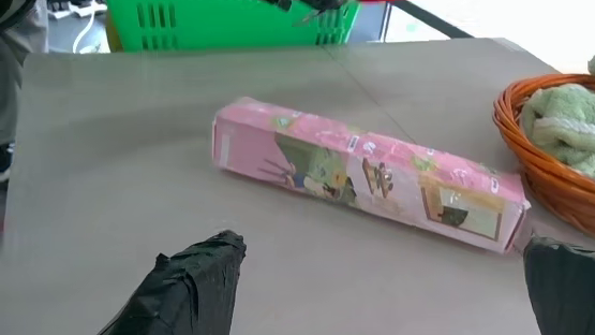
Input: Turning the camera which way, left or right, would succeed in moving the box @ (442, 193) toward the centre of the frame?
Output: Right.
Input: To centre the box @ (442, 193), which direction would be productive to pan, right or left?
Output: Right.
